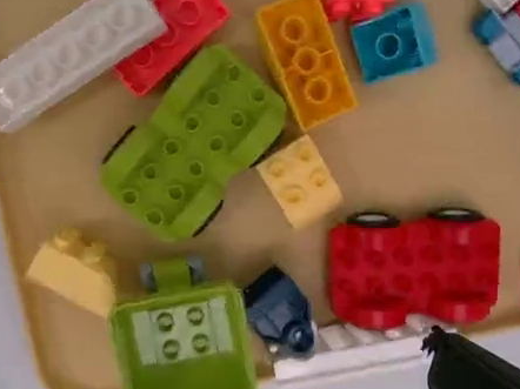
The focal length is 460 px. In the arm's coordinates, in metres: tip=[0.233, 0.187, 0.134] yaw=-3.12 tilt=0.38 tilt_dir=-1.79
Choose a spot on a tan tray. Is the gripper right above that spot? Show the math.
Tan tray: at (446, 132)
Where the gripper would land: (182, 241)
Error right in the image: about 0.154 m
Error up in the image: about 0.055 m
Image right, in the arm's axes = (cos(yaw), sin(yaw)) = (cos(-3.12), sin(-3.12)) = (-1.000, -0.022)
Image up, in the arm's axes = (-sin(yaw), cos(yaw)) = (0.022, -1.000)
Move = error right * image right + error up * image up = 0.154 * (-1.000, -0.022) + 0.055 * (0.022, -1.000) = (-0.153, -0.058) m
Goal = tip + move = (0.233, 0.187) + (-0.153, -0.058) = (0.080, 0.129) m
Length of the move = sqrt((-0.153)^2 + (-0.058)^2) = 0.164 m
Lined up (within 0.02 m)? 0.164 >= 0.02, so no
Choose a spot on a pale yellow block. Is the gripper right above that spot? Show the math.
Pale yellow block: at (297, 175)
Where the gripper would land: (182, 241)
Error right in the image: about 0.061 m
Error up in the image: about 0.032 m
Image right, in the arm's axes = (cos(yaw), sin(yaw)) = (cos(-3.12), sin(-3.12)) = (-1.000, -0.022)
Image up, in the arm's axes = (-sin(yaw), cos(yaw)) = (0.022, -1.000)
Move = error right * image right + error up * image up = 0.061 * (-1.000, -0.022) + 0.032 * (0.022, -1.000) = (-0.060, -0.033) m
Goal = tip + move = (0.233, 0.187) + (-0.060, -0.033) = (0.173, 0.154) m
Length of the move = sqrt((-0.060)^2 + (-0.033)^2) = 0.068 m
Lined up (within 0.02 m)? 0.068 >= 0.02, so no
